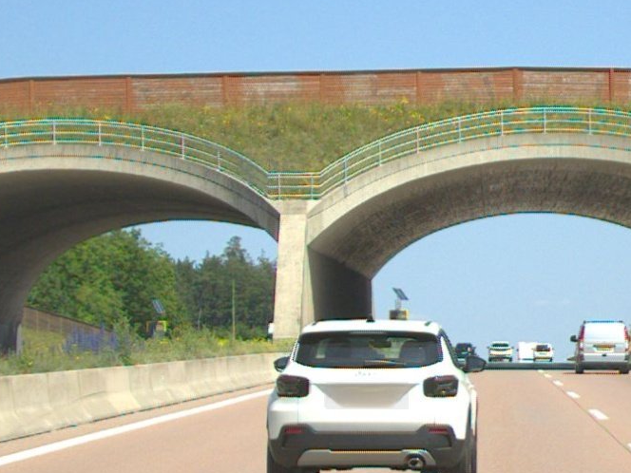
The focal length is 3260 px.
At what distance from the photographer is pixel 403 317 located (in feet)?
86.3

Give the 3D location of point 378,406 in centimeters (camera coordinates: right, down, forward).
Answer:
(50, 133, 2575)

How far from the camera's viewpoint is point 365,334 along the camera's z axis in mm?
25987

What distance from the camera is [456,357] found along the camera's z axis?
25.8 metres

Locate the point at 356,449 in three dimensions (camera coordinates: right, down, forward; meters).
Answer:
(0.32, 1.68, 25.71)

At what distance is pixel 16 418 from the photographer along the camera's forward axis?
41117 millimetres

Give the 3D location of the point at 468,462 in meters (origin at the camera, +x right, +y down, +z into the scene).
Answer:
(1.22, 1.78, 25.83)

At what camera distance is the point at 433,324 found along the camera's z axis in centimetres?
2601

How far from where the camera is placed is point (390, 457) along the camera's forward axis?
84.4 ft

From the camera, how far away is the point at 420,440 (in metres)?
25.7

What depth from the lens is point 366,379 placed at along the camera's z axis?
25.7m

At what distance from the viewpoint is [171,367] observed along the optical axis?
59.8m
